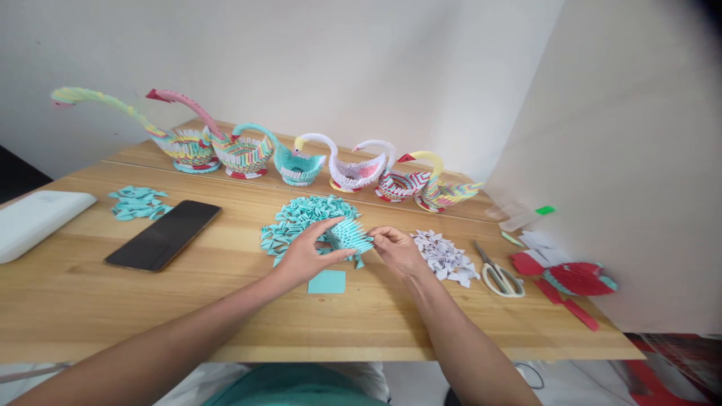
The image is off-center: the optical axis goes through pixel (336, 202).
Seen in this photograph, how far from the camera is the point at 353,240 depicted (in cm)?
25.9

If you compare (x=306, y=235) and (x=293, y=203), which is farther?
(x=293, y=203)

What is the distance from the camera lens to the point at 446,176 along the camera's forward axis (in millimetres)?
837

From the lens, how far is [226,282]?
0.277 metres

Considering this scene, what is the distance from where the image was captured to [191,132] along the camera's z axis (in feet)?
1.375

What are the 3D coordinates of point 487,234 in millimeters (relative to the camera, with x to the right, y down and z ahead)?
(457, 128, 536)

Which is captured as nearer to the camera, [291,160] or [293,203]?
[293,203]

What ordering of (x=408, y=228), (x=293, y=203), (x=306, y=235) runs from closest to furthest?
1. (x=306, y=235)
2. (x=293, y=203)
3. (x=408, y=228)

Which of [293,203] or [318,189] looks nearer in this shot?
[293,203]

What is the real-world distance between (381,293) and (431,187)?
1.213 feet

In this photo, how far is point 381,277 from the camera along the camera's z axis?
1.123 feet

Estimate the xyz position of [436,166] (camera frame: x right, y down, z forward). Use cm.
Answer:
(25.6, -12.2, 45.4)

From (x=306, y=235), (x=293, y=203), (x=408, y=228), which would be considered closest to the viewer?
(x=306, y=235)

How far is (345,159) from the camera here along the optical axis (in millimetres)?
665

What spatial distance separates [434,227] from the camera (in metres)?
0.498

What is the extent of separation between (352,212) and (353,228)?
6.72 inches

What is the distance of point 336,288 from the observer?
0.304 meters

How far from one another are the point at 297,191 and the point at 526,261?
65.4 centimetres

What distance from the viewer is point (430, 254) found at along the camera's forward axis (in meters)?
0.405

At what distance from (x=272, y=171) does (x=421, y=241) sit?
0.476 meters

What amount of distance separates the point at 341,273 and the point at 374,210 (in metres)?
0.240

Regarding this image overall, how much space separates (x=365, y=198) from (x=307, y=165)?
0.211m

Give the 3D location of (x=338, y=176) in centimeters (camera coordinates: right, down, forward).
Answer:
(0.3, -8.8, 45.1)
